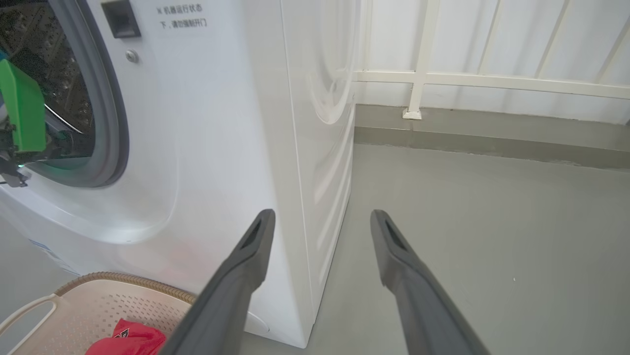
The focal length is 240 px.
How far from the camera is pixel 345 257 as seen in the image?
57.6 centimetres

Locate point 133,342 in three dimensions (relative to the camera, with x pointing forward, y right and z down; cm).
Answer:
(35.4, -27.5, 22.1)

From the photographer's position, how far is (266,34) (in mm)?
137

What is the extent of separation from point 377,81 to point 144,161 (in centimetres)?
100.4

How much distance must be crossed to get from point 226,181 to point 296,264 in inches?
4.94

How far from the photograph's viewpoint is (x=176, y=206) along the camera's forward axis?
231mm

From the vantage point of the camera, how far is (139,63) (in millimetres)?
167

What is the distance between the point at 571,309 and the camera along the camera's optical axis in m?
0.448

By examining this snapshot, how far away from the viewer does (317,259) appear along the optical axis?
0.381m

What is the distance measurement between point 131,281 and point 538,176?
3.774ft

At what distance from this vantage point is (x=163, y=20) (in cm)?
12.7

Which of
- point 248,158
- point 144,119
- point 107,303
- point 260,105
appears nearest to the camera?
point 260,105

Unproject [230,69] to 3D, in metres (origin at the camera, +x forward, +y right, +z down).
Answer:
(0.134, -0.047, -0.072)

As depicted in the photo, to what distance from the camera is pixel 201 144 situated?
0.174 meters

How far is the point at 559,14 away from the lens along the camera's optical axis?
0.777 metres

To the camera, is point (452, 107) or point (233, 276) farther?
point (452, 107)

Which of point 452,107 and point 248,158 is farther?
point 452,107

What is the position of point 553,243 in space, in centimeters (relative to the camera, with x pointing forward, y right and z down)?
(57.7, 59.7, 11.7)

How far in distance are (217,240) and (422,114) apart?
107.8 centimetres

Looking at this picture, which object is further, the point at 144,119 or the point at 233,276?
the point at 144,119

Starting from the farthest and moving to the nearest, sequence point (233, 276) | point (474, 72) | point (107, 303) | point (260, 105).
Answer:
point (474, 72) > point (107, 303) > point (260, 105) > point (233, 276)

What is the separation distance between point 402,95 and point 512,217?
68.6 cm

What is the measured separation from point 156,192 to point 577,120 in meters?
1.499
